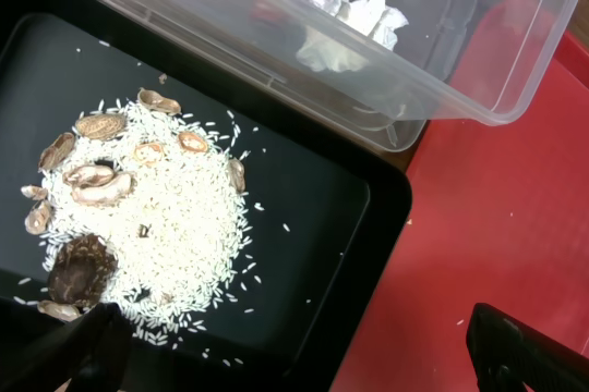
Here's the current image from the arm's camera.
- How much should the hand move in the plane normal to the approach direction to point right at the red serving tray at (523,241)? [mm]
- 204 millimeters right / 104 millimeters down
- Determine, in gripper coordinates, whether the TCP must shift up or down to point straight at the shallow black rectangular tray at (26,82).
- up
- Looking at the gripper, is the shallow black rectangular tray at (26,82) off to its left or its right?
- left
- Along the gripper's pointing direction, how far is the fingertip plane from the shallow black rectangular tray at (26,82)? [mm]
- 139 millimeters
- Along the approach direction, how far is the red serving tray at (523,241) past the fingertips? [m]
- 0.199 meters
